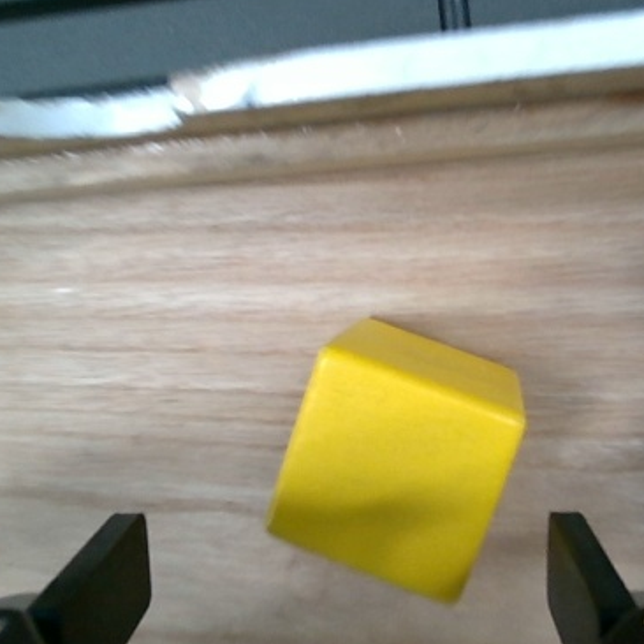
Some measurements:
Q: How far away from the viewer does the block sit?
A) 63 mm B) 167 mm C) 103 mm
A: B
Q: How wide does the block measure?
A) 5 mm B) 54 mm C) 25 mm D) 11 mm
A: B
